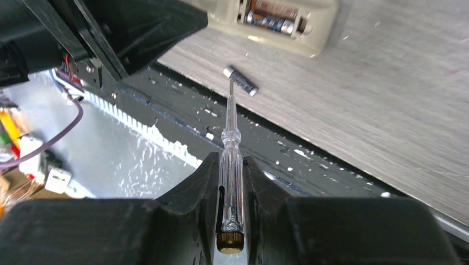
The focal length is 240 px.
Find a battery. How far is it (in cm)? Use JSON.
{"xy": [280, 25], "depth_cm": 19.7}
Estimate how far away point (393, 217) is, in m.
0.032
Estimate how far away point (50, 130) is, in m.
0.578
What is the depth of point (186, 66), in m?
0.291
